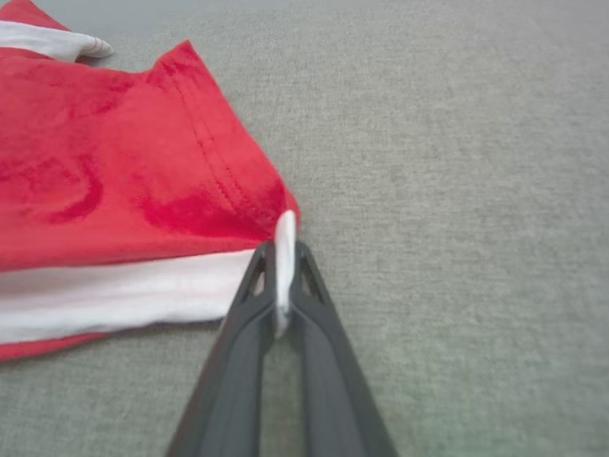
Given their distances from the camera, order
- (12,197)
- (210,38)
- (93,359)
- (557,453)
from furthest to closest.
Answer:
(210,38) > (12,197) > (93,359) > (557,453)

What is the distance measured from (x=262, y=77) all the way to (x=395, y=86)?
2.69 inches

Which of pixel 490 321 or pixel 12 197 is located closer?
pixel 490 321

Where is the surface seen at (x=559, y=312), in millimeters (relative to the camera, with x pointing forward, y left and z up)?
(95, -69, -23)

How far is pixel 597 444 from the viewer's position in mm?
76

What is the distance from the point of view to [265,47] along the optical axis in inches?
8.07

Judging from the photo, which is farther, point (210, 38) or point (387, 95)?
point (210, 38)

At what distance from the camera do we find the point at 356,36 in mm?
205

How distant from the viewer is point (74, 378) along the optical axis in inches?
3.70

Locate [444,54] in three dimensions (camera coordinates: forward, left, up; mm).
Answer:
(181, -73, 90)

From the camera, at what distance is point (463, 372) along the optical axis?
0.089 m

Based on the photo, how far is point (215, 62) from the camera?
0.653ft

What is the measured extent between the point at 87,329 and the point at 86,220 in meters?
0.041

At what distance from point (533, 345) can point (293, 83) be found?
149 millimetres

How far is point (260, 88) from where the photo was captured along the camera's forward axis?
0.174 m

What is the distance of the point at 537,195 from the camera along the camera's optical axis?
0.389 ft

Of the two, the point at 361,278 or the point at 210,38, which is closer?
the point at 361,278

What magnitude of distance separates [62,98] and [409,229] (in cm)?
16.4

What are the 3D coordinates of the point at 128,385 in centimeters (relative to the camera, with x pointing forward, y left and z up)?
(9.2, 5.0, -4.4)

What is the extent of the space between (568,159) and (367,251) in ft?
0.279

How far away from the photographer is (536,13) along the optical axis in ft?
0.693

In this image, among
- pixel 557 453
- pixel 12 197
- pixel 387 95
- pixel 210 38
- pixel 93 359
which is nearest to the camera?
pixel 557 453

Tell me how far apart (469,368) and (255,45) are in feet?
0.670
